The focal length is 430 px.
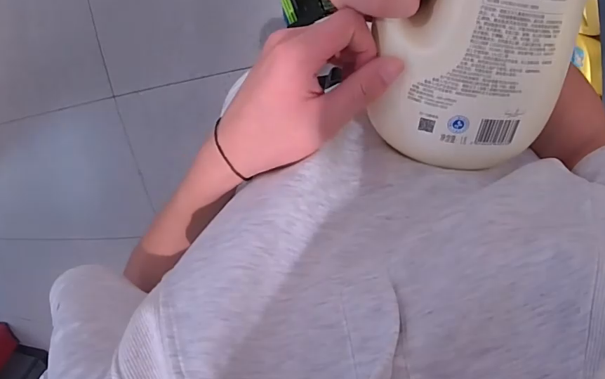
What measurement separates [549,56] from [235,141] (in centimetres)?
19.6

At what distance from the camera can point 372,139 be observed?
301 millimetres

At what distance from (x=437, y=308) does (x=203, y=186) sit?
6.96 inches

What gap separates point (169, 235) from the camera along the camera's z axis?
1.083 ft

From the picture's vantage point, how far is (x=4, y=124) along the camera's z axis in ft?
5.092

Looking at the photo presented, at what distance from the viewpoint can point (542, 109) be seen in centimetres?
23.9

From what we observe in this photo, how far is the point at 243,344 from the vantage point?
0.208 m

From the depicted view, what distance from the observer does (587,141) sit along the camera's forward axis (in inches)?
11.29

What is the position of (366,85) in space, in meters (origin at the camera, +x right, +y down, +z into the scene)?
(0.036, -0.057, 0.234)

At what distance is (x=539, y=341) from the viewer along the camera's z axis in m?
0.167

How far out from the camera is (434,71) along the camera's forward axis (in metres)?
0.226

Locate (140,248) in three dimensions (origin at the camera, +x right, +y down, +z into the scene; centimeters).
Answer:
(-14.1, 5.6, 36.0)

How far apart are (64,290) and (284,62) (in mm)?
259

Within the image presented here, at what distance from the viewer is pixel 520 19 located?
19.0 centimetres

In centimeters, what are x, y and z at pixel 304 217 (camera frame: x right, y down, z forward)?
(0.1, 1.6, 25.3)
